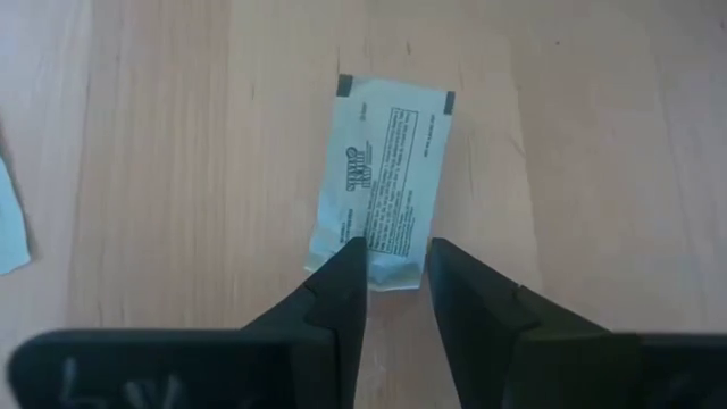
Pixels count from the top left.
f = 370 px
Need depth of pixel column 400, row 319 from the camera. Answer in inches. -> 4.1 inches
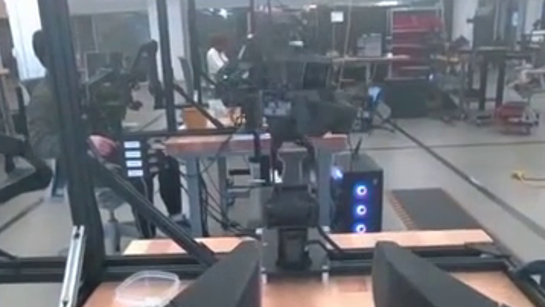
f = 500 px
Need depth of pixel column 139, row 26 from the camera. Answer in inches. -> 184.6 inches
